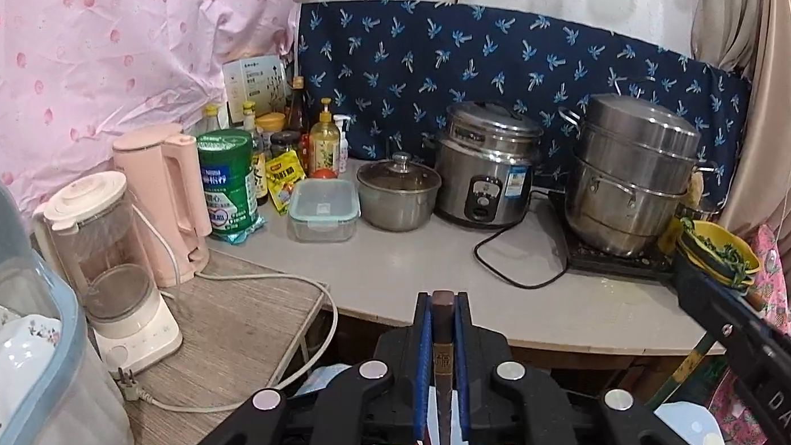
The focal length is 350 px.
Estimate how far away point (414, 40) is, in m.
0.90
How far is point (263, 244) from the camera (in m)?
0.64
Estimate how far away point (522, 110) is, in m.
0.95
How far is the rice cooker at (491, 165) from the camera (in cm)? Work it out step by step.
Actual size: about 22.4 cm
Endpoints: (436, 158), (533, 171)
Apparent size = sqrt((533 - 436)^2 + (171 - 158)^2) = 98 px
Depth = focal length * actual size / apparent size = 350 * 22.4 / 98 = 80.0 cm
